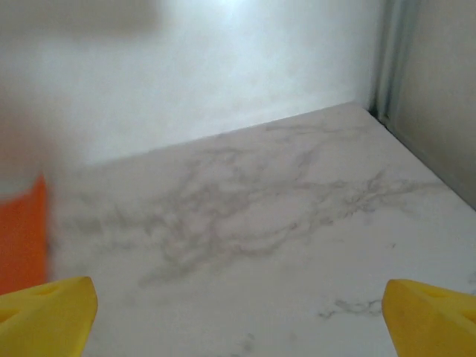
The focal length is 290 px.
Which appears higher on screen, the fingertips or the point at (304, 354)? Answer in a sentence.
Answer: In the shot, the fingertips appear higher than the point at (304, 354).
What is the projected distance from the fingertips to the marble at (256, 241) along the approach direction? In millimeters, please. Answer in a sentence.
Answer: Depth-wise, along the approach, the marble at (256, 241) lies in front of the fingers by 209 millimeters.
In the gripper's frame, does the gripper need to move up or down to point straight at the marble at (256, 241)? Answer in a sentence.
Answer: To aim directly at the marble at (256, 241), the end effector must shift, in its own frame, down.
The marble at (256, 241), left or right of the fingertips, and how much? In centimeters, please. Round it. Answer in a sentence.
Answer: Relative to the jaws, the side-to-side position of the marble at (256, 241) is 2 centimeters right.
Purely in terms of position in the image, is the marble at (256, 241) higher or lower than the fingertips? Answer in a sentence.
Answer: In the image, the marble at (256, 241) appears higher than the fingertips.
